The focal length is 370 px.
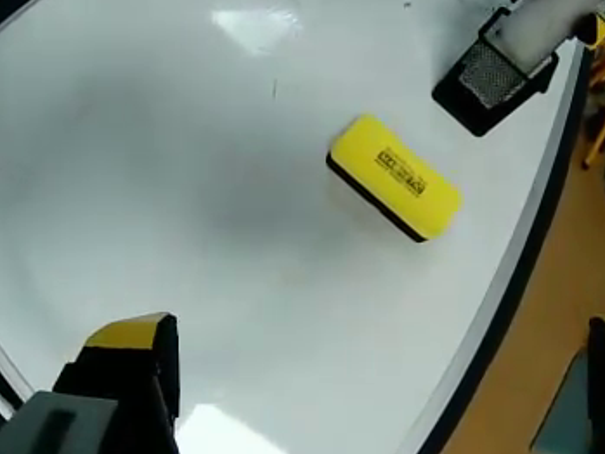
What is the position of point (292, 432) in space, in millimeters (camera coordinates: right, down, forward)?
(-15, 150, 238)

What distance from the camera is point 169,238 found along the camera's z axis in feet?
0.853

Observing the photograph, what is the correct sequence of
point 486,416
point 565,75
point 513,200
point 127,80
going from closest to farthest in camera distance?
1. point 127,80
2. point 513,200
3. point 565,75
4. point 486,416

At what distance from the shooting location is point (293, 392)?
0.808 ft

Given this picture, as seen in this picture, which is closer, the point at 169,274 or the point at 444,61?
the point at 169,274

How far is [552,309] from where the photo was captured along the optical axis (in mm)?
1185

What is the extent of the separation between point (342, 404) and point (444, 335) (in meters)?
0.100

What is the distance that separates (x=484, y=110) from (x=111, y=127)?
0.344 m

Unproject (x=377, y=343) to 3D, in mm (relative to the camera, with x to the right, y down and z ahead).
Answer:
(53, 90, 265)

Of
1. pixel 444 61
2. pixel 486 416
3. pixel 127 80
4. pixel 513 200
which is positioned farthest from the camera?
pixel 486 416

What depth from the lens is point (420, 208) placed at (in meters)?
0.274

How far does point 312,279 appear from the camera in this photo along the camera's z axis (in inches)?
10.64

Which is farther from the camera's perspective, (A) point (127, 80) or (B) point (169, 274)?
(A) point (127, 80)

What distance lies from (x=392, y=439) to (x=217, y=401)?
0.132 metres

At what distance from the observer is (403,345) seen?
267 millimetres

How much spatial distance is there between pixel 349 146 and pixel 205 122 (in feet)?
0.396

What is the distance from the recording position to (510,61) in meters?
0.246

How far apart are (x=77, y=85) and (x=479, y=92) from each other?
38.0cm

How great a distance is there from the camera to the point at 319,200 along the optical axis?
0.287 metres

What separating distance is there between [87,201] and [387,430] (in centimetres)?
28.5

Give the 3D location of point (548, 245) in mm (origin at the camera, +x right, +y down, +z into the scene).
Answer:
(996, 112, 1261)

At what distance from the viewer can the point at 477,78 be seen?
284mm

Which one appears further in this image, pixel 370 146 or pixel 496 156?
pixel 496 156
